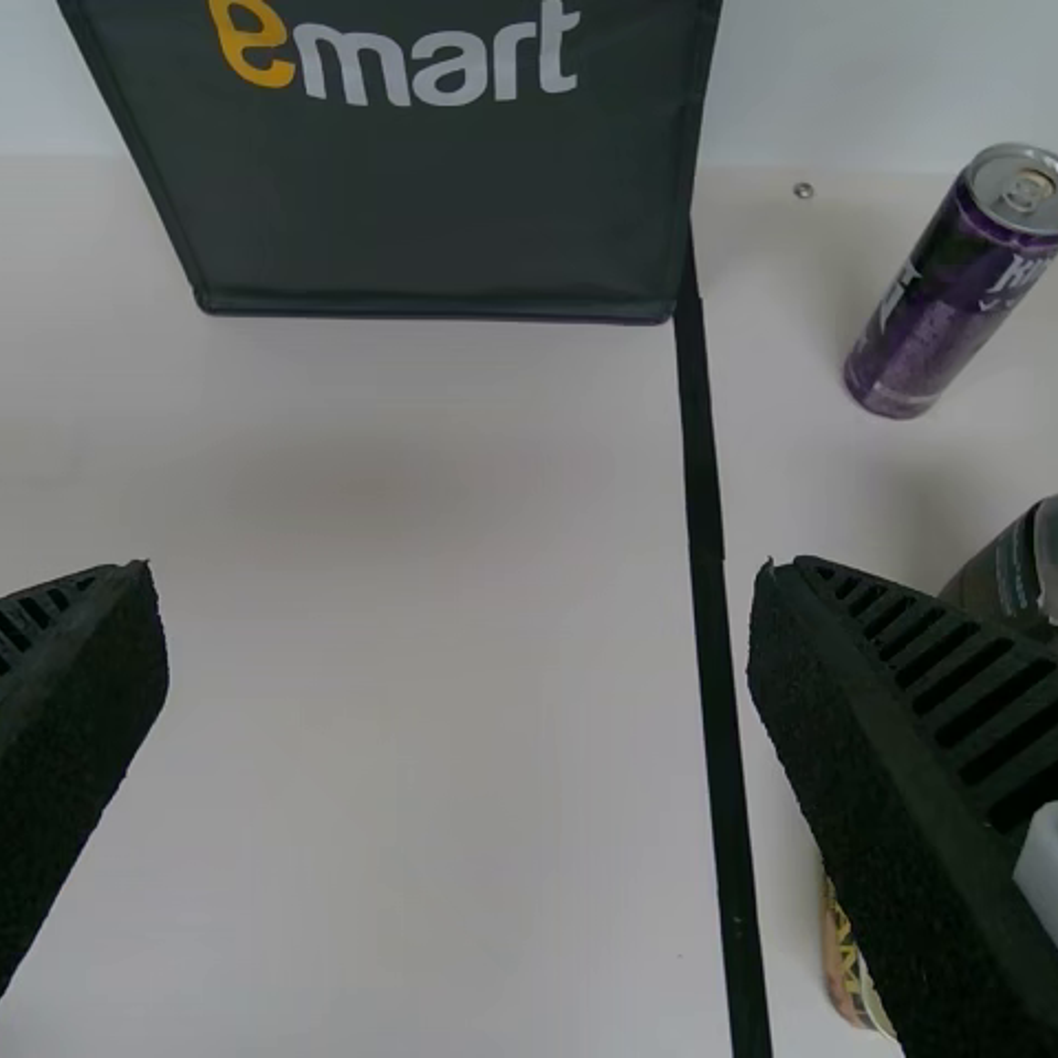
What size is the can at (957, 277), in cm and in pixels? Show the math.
Physical size ≈ 15.4 cm
Edge pixels: (859, 399), (1056, 156)
Size in the image = √((1056 - 859)² + (399 - 156)²) = 313 px
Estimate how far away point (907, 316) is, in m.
0.444
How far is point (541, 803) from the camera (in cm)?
41.5
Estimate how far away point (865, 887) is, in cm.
8.0
